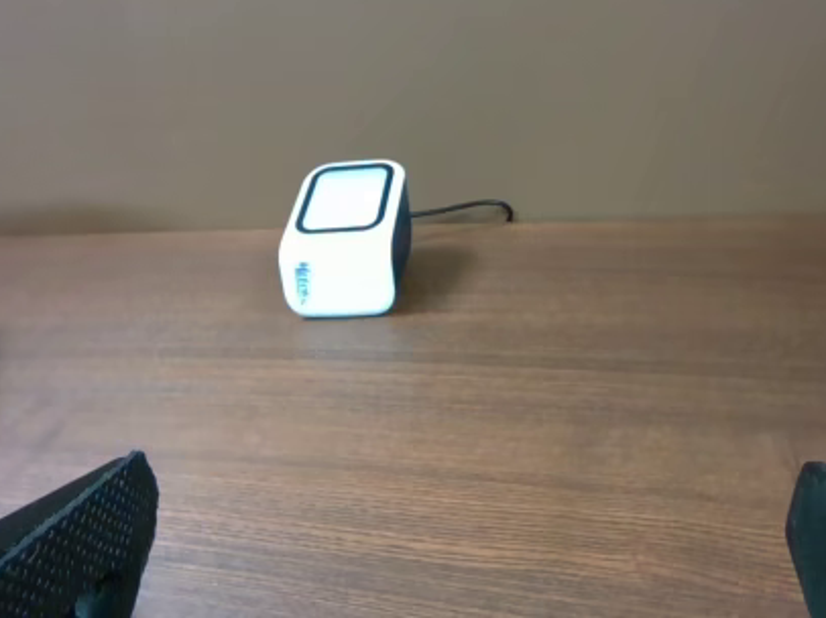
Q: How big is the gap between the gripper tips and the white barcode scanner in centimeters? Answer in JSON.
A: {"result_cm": 41.5}
